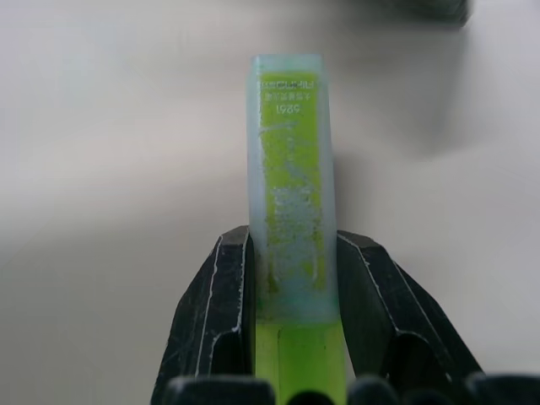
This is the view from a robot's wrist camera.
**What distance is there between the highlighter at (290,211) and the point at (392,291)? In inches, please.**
1.3 inches

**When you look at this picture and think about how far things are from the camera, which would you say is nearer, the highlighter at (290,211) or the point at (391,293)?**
the point at (391,293)

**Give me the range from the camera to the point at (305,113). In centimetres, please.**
9.3 centimetres

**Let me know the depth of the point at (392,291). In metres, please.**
0.065 metres

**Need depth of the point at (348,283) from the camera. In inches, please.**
3.1 inches

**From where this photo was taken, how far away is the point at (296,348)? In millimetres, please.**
85 millimetres

